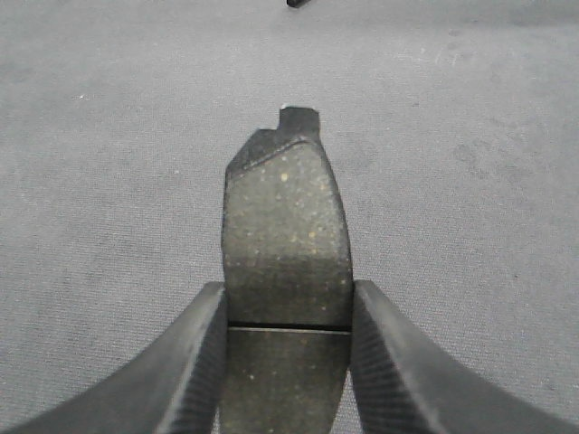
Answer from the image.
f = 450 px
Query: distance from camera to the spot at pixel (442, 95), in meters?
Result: 0.489 m.
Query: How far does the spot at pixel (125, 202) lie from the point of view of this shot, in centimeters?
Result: 41.0 cm.
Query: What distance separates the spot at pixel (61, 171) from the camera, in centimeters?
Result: 44.3 cm.
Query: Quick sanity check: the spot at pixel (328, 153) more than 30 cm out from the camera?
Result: Yes.
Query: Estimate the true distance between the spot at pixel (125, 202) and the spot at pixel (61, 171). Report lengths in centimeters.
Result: 8.6 cm.
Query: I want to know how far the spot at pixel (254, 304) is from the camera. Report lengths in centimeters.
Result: 11.2 cm.
